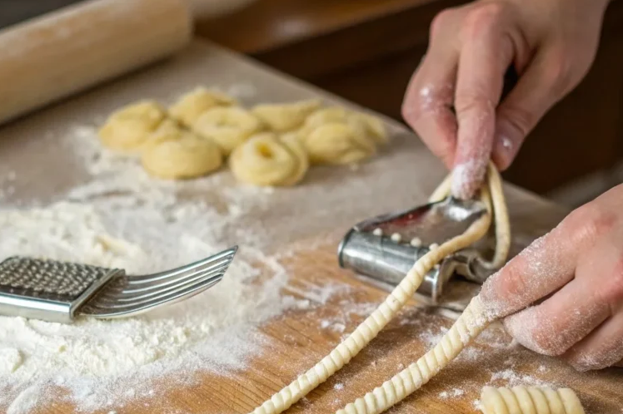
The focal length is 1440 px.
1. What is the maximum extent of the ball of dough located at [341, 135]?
Judging from the image, the ball of dough located at [341, 135] is about 6 cm long.
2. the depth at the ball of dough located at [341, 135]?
In camera coordinates, the ball of dough located at [341, 135] has a depth of 92 cm.
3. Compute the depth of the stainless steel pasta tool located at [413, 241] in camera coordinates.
The stainless steel pasta tool located at [413, 241] has a depth from the camera of 79 cm.
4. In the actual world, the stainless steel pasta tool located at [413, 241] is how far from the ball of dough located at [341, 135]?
Between the stainless steel pasta tool located at [413, 241] and the ball of dough located at [341, 135], the distance is 15 cm.
